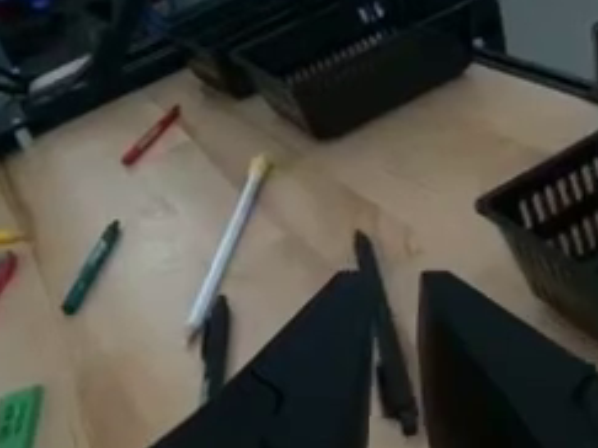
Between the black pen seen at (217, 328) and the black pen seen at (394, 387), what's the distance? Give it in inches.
4.5 in
